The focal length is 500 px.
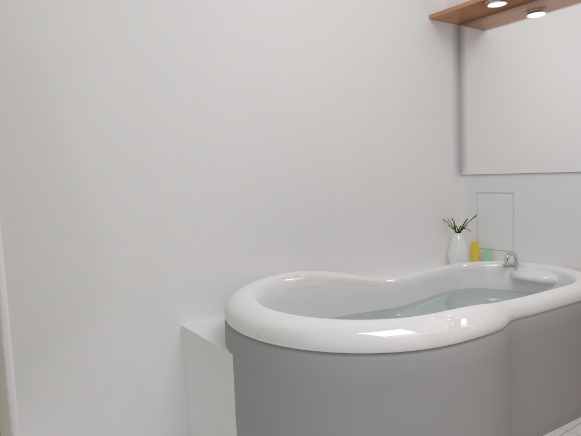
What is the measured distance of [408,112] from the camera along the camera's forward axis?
2.78 meters

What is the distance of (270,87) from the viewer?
2.27 metres

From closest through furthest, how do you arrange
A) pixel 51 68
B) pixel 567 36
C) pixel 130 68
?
pixel 51 68
pixel 130 68
pixel 567 36

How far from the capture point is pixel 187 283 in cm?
208

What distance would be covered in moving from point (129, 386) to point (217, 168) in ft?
3.09

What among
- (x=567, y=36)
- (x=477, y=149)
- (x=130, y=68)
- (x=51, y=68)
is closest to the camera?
(x=51, y=68)

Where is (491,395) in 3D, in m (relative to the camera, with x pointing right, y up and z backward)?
(0.63, -0.56, -1.58)

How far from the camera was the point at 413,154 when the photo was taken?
9.24 feet

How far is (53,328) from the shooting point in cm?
180

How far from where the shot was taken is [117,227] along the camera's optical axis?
1910 mm

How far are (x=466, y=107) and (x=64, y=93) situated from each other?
221 cm

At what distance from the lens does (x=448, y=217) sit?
3.01 metres

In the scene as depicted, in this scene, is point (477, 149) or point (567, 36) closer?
point (567, 36)

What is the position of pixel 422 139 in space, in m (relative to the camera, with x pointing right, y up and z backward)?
(0.75, 0.45, -2.85)

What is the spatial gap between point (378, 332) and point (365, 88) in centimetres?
153

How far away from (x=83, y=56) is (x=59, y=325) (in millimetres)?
973

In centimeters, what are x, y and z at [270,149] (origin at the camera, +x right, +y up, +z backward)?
(-9, 31, -228)

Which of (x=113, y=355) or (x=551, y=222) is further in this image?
(x=551, y=222)

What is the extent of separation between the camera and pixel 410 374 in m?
1.42

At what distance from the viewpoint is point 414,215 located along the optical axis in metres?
2.84

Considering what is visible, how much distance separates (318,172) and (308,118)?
10.4 inches

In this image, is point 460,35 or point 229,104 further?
point 460,35

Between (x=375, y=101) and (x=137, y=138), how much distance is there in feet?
4.21
